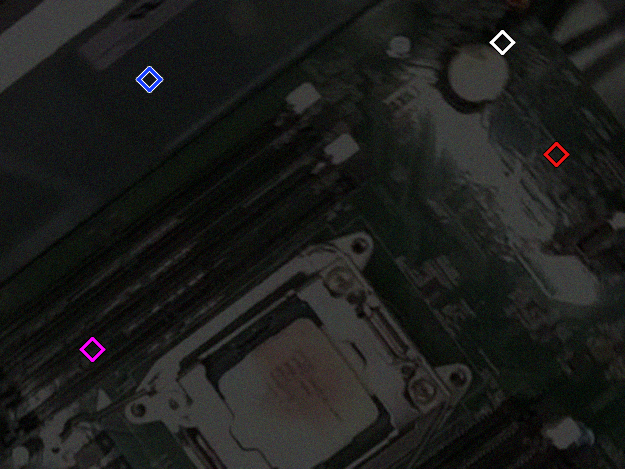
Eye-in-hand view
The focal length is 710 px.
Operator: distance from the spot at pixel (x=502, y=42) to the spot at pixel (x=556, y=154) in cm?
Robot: 4
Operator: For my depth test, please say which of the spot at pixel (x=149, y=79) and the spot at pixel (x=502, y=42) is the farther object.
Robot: spot at pixel (x=502, y=42)
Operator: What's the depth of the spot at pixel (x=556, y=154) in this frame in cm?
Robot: 25
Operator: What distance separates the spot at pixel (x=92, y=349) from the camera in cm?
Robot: 24
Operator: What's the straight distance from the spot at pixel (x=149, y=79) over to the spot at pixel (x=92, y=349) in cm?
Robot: 11
